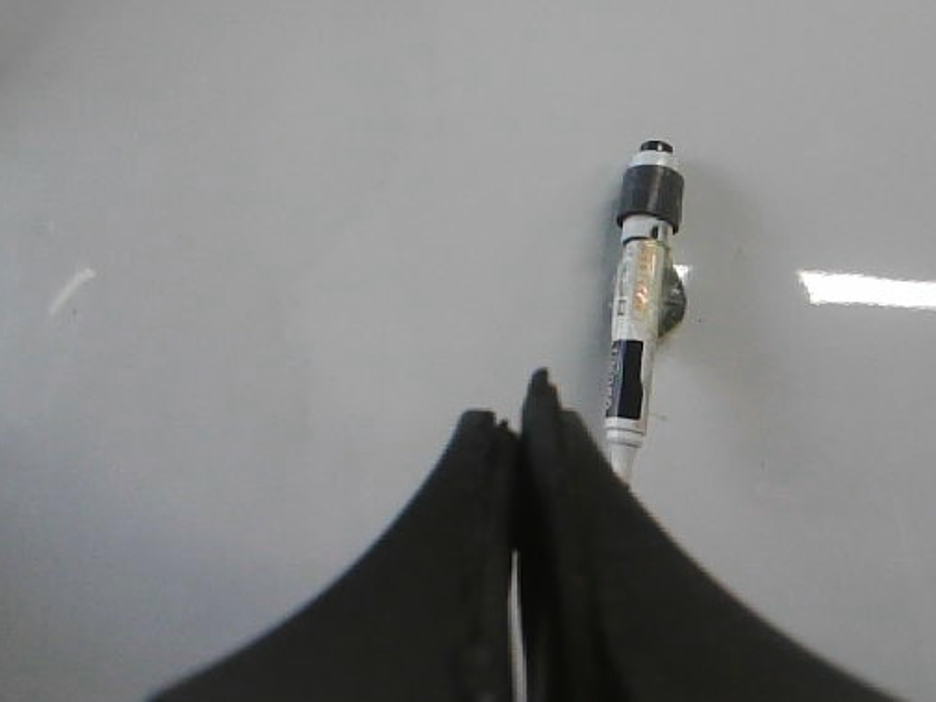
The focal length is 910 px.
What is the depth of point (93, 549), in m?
0.37
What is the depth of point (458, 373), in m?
0.36
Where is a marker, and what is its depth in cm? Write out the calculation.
Position in the image: (653, 184)
Opposite edges: (631, 473), (654, 140)
Size in the image = √((654 − 631)² + (473 − 140)²) = 334 px
Actual size ≈ 12.6 cm
Distance from the camera = focal length × actual size ÷ size in the image = 910 × 12.6 ÷ 334 = 34.3 cm
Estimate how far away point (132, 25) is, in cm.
38.8
